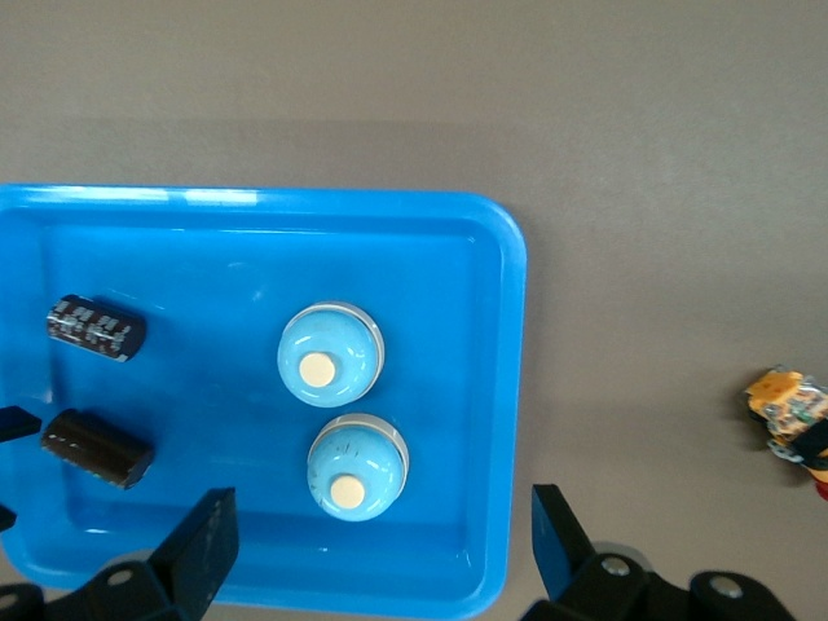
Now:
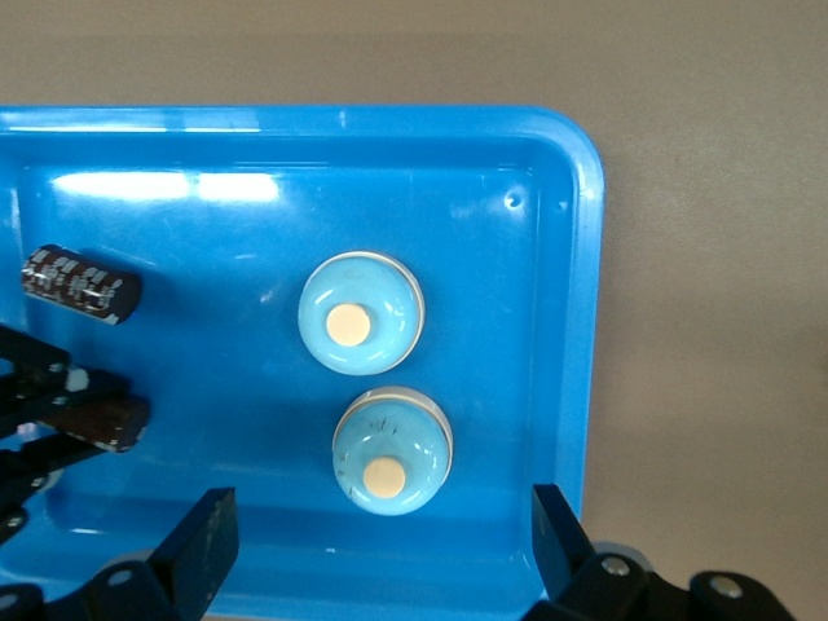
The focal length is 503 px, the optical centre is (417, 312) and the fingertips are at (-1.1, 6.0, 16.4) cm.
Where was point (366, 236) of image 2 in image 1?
[336, 288]
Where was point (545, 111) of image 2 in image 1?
[479, 199]
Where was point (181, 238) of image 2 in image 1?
[181, 288]
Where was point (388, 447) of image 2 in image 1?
[351, 467]
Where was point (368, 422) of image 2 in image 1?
[335, 445]
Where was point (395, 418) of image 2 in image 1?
[357, 442]
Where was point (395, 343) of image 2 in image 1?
[358, 379]
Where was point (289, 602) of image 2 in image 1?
[274, 591]
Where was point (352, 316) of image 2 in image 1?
[320, 363]
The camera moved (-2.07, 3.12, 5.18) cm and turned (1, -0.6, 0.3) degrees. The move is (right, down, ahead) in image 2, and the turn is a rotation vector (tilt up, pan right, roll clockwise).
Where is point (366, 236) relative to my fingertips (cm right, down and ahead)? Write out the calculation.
Match in image 1: (336, 288)
Lens distortion: small
Corrected for the turn = (336, 288) rotated by (-1, 0.6, -0.3) degrees = (341, 297)
Shift in y = 297 - 236 = 61 px
Pixels from centre = 297 - 312 = -15 px
Depth = (focal length * move down - pixels from centre * move ahead) / shift = (503 * 3.12 - (-15) * 5.18) / 61 = (1569.36 - (-77.7)) / 61 = 1647.06 / 61 = 27.0 cm
Right of the camera = (x - centre x) * depth / focal length = (366 - 417) * 27.0 / 503 = -2.7 cm
Down from the camera = (y - centre y) * depth / focal length = (236 - 312) * 27.0 / 503 = -4.1 cm
From the fingertips = (right, down, depth) - fingertips = (-2.7, -4.1, 27.0) - (-1.1, 6.0, 16.4) = (-1.6, -10.1, 10.6) cm
Between the fingers? no
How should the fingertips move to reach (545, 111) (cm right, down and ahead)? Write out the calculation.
Match in image 1: (479, 199)
Lens distortion: small
Corrected for the turn = (479, 199) rotated by (-1, 0.6, -0.3) degrees = (484, 208)
Shift in y = 208 - 111 = 97 px
Pixels from centre = 208 - 312 = -104 px
Depth = (focal length * move down - pixels from centre * move ahead) / shift = (503 * 3.12 - (-104) * 5.18) / 97 = (1569.36 - (-538.72)) / 97 = 2108.08 / 97 = 21.7 cm
Right of the camera = (x - centre x) * depth / focal length = (545 - 417) * 21.7 / 503 = 5.5 cm
Down from the camera = (y - centre y) * depth / focal length = (111 - 312) * 21.7 / 503 = -8.7 cm
From the fingertips = (right, down, depth) - fingertips = (5.5, -8.7, 21.7) - (-1.1, 6.0, 16.4) = (6.6, -14.7, 5.3) cm
Between the fingers? no
